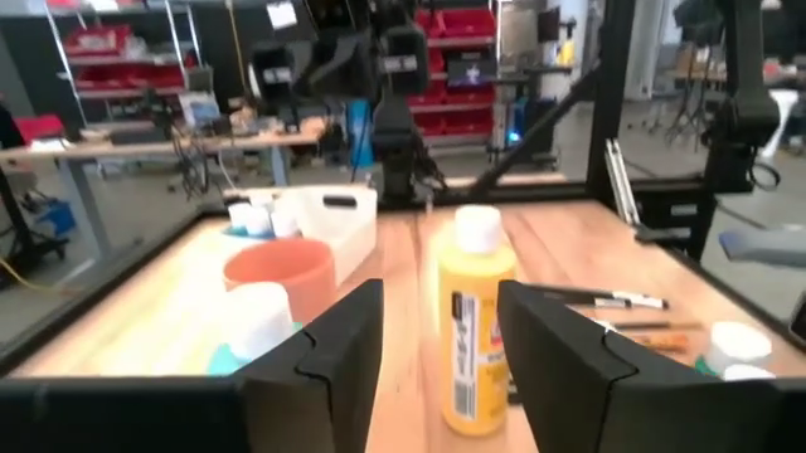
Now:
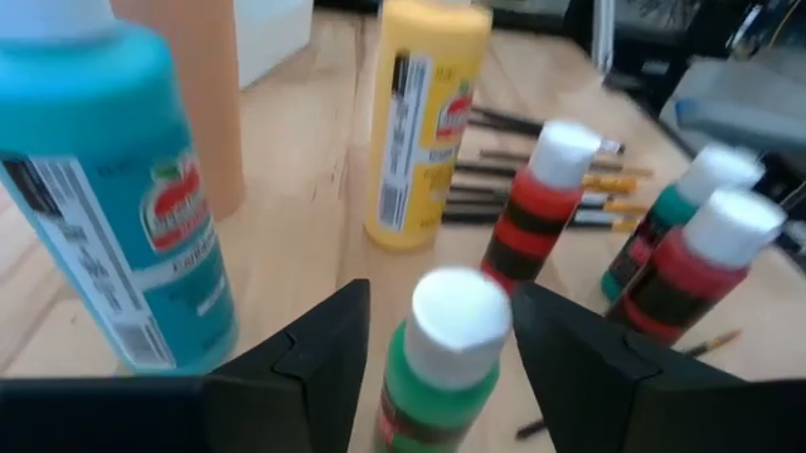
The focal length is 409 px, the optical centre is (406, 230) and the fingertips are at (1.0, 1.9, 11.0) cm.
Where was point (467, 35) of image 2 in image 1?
[500, 275]
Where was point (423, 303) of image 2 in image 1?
out of view
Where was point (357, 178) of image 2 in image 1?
[430, 369]
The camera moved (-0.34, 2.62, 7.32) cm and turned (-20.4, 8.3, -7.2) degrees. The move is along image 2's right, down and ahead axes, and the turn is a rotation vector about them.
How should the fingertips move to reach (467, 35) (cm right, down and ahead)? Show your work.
Match in image 1: (500, 275)
Lens distortion: small
Corrected for the turn = (500, 275) rotated by (20.4, -8.3, 7.2) degrees = (443, 136)
Parallax in y = 136 − 35 = 101 px
Pixels from centre = 136 − 230 = -94 px
Depth = (focal length × move down − pixels from centre × move ahead) / parallax = (409 × 2.62 − (-94) × 7.32) / 101 = (1071.58 − (-688.08)) / 101 = 1759.66 / 101 = 17.4 cm
Right of the camera = (x − centre x) × depth / focal length = (467 − 406) × 17.4 / 409 = 2.6 cm
Down from the camera = (y − centre y) × depth / focal length = (35 − 230) × 17.4 / 409 = -8.3 cm
Offset = (right, down, depth) − fingertips = (2.6, -8.3, 17.4) − (1.0, 1.9, 11.0) = (1.6, -10.2, 6.4) cm
Would closing now pinch that exact spot? no
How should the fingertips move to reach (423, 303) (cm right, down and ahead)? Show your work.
Match in image 1: out of view, so can't triangulate
Estimated depth ≈ 10.6 cm
Right of the camera = (x − centre x) × depth / focal length = (423 − 406) × 10.6 / 409 = 0.4 cm
Down from the camera = (y − centre y) × depth / focal length = (303 − 230) × 10.6 / 409 = 1.9 cm
Offset = (right, down, depth) − fingertips = (0.4, 1.9, 10.6) − (1.0, 1.9, 11.0) = (-0.6, 0.0, -0.4) cm
Would closing now pinch that exact spot? yes
